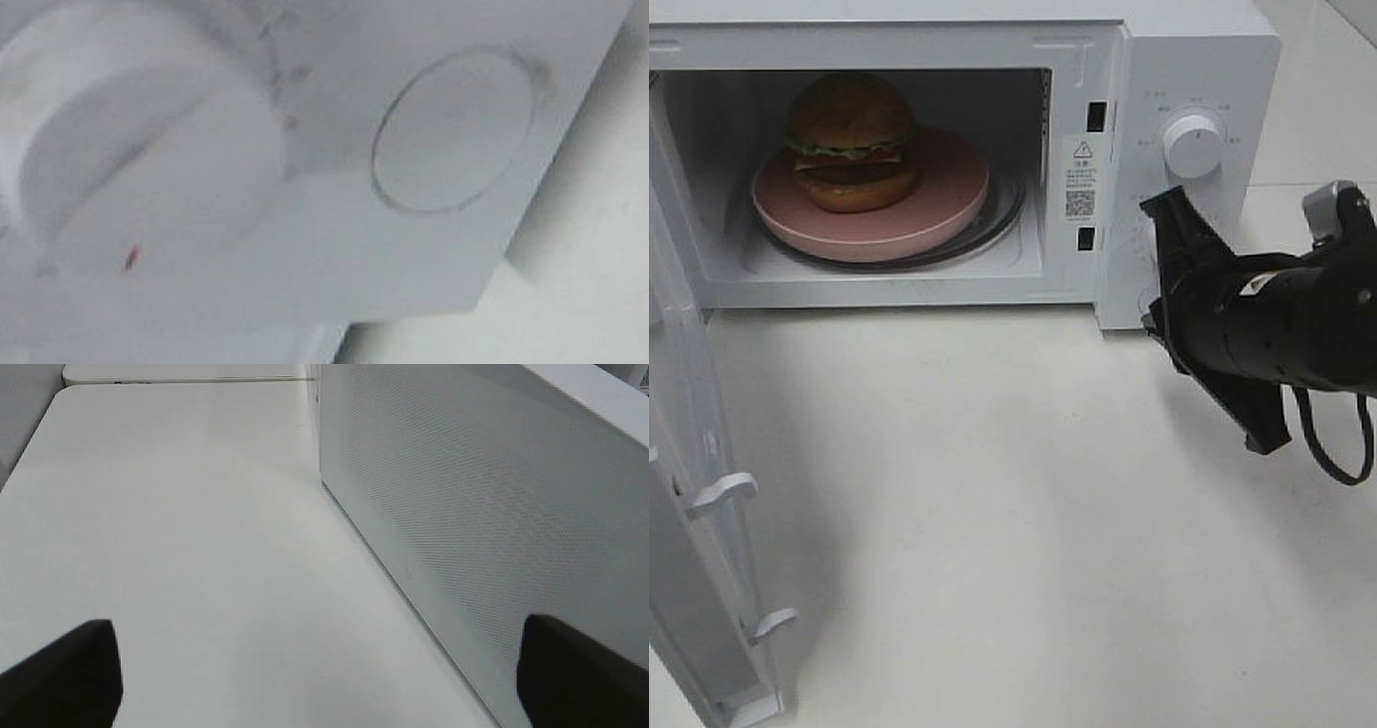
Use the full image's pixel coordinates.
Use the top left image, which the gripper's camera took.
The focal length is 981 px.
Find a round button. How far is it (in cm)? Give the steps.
Pixel: (458, 131)
Edges: (403, 208), (502, 55)
Size in the image = sqrt((502 - 403)**2 + (208 - 55)**2) = 182 px
Physical size ~ 3.2 cm
Distance from the camera = focal length * physical size / size in the image = 981 * 3.2 / 182 = 17.2 cm
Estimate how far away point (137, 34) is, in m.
0.119
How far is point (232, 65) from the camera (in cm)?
12.7
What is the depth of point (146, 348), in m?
0.171
